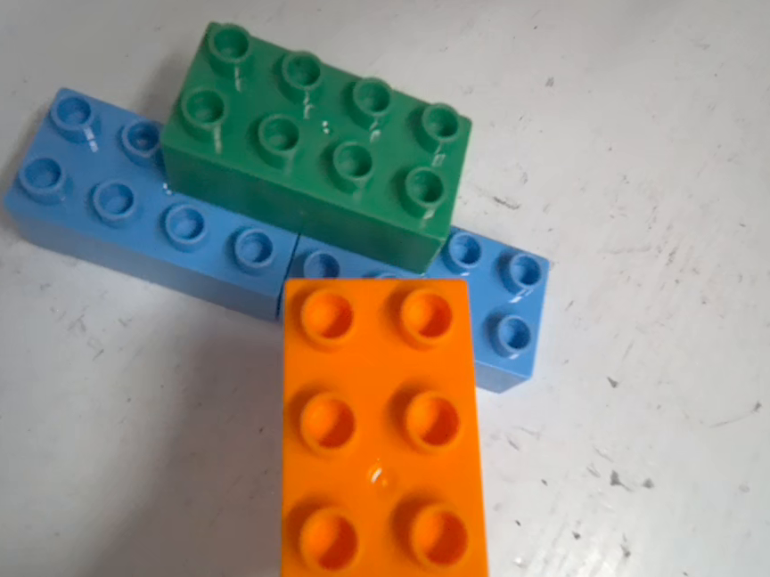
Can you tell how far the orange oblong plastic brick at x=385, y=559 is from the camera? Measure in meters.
0.088 meters from the camera.
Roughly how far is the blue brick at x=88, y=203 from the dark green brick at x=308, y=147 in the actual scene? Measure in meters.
0.053 meters
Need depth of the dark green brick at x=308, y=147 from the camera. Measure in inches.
5.2 inches or so.
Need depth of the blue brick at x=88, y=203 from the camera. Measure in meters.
It's 0.138 meters away.
